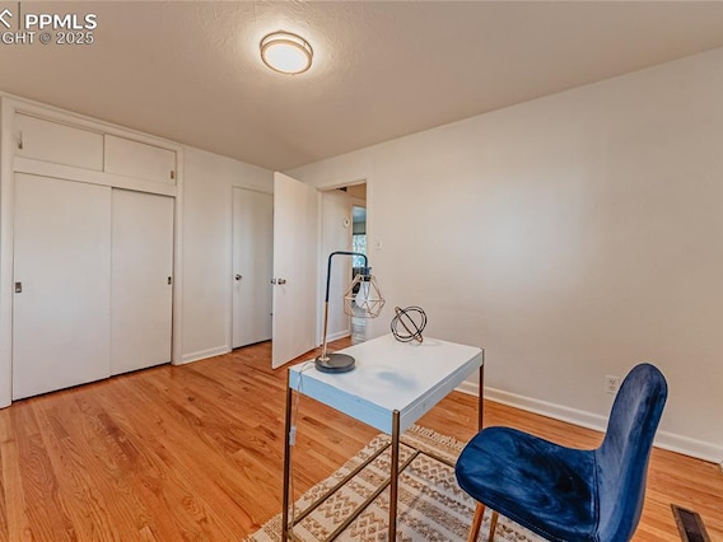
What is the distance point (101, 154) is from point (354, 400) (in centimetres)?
317

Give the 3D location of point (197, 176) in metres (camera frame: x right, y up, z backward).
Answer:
(-1.84, 1.06, -3.26)

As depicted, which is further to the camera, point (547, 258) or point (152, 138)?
point (152, 138)

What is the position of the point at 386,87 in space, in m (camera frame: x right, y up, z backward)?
(0.16, 1.29, -2.13)

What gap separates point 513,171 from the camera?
241cm

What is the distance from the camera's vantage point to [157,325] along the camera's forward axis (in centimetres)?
302

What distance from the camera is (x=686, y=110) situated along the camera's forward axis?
6.21 ft

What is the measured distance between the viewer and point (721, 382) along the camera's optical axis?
6.00 ft

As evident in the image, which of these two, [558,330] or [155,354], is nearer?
[558,330]

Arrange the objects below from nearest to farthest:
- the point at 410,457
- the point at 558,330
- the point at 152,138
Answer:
the point at 410,457 → the point at 558,330 → the point at 152,138

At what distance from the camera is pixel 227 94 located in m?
2.17

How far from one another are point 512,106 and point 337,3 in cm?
160

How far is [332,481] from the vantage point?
154 cm

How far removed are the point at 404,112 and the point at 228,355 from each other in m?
3.15

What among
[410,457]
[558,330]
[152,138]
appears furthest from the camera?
[152,138]

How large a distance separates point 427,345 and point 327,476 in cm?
86

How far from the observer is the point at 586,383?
7.07 feet

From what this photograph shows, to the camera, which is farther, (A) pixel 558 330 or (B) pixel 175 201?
(B) pixel 175 201

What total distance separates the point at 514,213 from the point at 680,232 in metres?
0.89

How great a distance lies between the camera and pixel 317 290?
3868mm

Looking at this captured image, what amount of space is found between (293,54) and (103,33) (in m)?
1.03

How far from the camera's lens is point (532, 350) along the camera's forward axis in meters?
2.34

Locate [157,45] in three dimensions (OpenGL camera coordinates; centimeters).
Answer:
(-117, 129, -165)
